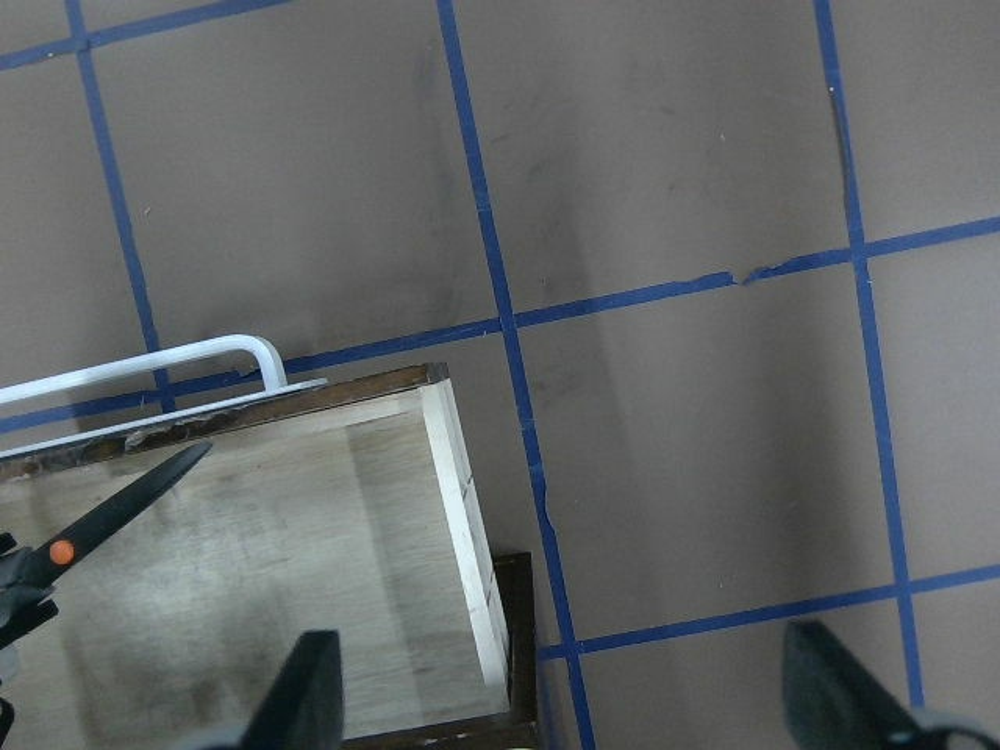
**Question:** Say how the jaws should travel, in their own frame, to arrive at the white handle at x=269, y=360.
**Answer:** 12.7 cm left; 4.8 cm up; 19.9 cm forward

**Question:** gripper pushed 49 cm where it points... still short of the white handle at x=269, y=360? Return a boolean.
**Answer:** false

